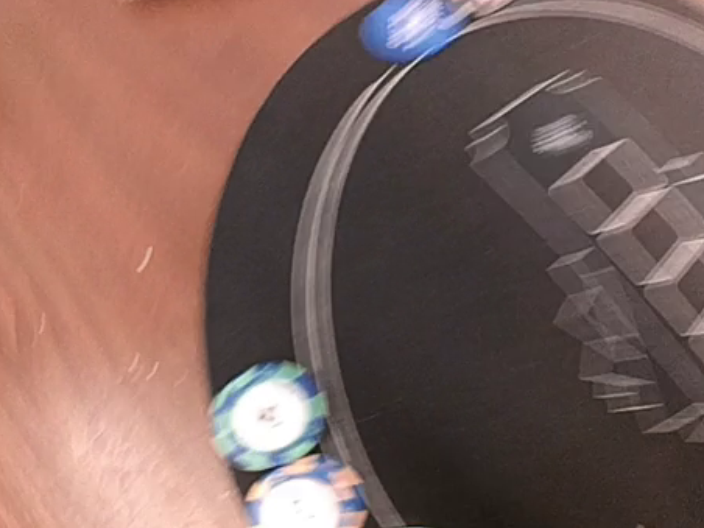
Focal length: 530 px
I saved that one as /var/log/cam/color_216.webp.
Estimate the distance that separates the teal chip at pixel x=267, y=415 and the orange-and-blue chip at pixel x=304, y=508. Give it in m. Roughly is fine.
0.04m
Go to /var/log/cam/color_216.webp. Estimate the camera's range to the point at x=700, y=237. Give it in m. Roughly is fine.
0.24m
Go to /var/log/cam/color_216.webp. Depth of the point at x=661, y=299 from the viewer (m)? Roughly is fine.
0.22m
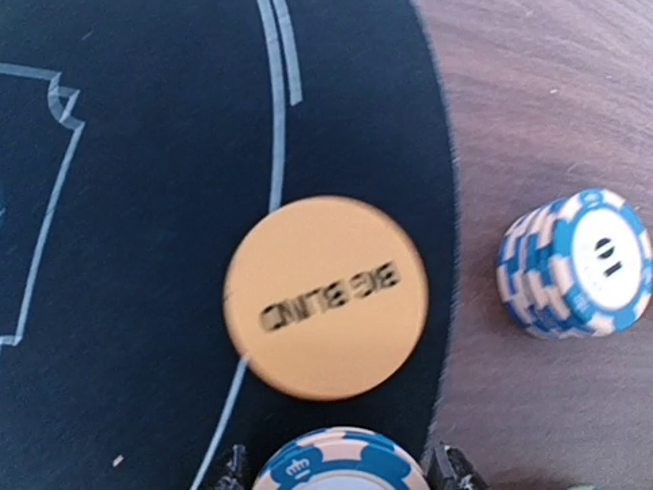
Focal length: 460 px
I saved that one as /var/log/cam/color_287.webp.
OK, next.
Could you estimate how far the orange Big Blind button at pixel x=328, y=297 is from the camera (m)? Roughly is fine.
0.11m
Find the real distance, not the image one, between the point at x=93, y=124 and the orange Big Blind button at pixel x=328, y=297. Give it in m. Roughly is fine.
0.08m
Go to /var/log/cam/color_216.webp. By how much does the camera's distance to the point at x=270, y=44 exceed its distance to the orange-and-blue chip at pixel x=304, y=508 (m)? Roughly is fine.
0.09m
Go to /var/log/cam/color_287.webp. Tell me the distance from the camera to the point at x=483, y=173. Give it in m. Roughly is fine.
0.13m
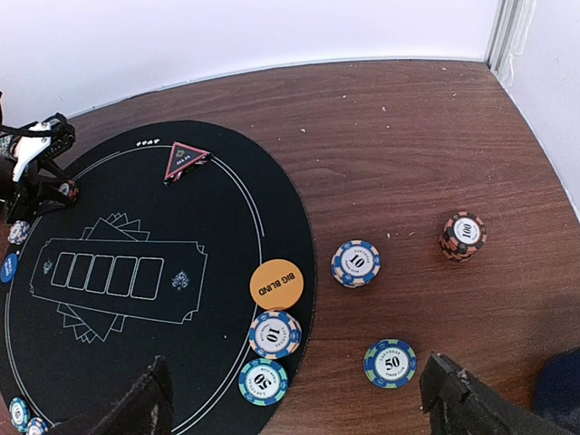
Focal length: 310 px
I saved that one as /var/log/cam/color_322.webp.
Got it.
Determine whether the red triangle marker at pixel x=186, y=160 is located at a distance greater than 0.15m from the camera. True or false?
true
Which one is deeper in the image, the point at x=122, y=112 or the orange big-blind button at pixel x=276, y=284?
the point at x=122, y=112
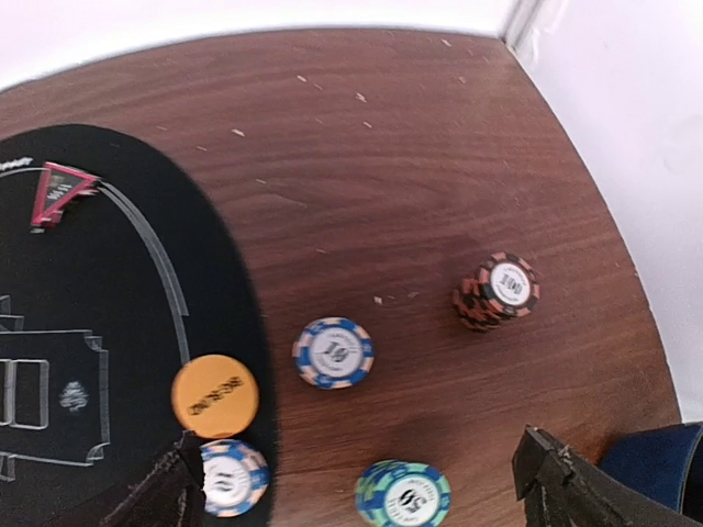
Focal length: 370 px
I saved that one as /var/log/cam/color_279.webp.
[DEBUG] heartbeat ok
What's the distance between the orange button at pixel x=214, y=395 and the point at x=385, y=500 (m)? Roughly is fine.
0.11m
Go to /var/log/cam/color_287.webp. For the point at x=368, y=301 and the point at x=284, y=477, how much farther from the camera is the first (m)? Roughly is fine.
0.03m
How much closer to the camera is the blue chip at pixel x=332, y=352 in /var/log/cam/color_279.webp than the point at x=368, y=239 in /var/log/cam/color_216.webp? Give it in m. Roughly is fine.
0.04m
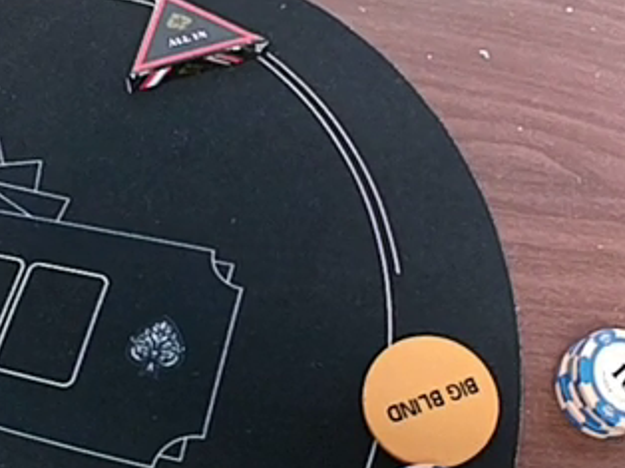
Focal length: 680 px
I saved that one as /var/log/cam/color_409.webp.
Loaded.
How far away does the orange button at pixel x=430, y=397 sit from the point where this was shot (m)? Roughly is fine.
0.23m
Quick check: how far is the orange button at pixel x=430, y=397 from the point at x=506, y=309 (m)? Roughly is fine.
0.05m
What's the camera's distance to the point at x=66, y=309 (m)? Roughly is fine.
0.24m
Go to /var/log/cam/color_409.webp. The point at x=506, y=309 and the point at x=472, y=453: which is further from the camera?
the point at x=506, y=309
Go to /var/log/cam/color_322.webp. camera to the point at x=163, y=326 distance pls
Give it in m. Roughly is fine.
0.26m
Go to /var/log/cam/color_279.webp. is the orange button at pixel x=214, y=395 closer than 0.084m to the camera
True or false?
false
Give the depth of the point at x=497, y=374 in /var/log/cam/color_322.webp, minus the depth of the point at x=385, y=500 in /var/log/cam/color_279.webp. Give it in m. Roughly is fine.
0.05m
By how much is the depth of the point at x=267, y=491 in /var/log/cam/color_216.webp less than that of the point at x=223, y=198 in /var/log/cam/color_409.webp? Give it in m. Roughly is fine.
0.08m
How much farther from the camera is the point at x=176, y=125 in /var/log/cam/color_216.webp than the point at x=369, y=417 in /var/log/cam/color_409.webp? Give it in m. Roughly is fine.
0.04m
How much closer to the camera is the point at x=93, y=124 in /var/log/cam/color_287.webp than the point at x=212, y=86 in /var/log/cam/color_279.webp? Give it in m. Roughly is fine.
0.19m
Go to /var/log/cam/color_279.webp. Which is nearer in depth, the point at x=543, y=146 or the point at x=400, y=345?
the point at x=400, y=345
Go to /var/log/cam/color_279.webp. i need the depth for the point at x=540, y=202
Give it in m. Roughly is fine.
0.29m
